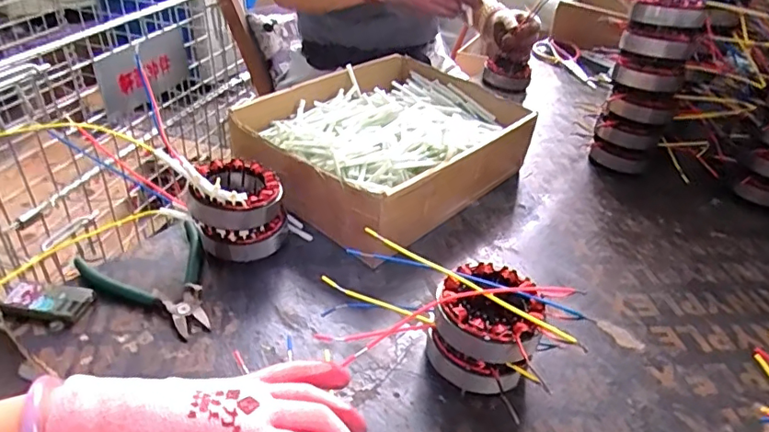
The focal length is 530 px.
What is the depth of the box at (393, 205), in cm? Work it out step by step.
Edge pixels: (284, 196), (536, 113)
Physical span across the view ≈ 33.5 cm
Span in pixels = √((536 - 284)² + (196 - 113)²) = 265 px
Distance = focal length · physical span / span in pixels = 530 · 33.5 / 265 = 67.0 cm
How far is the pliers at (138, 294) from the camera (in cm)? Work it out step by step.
Edge pixels: (80, 277), (200, 238)
Physical span across the view ≈ 11.8 cm
Span in pixels = √((200 - 80)² + (277 - 238)²) = 126 px
Distance = focal length · physical span / span in pixels = 530 · 11.8 / 126 = 49.6 cm
